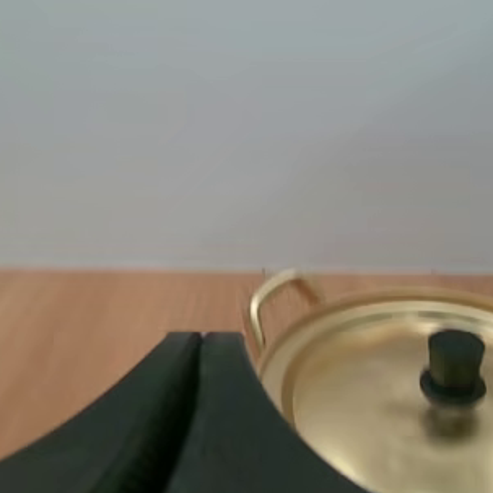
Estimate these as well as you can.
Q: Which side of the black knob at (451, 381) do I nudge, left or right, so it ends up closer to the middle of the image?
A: right
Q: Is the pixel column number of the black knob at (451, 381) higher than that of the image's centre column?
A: yes
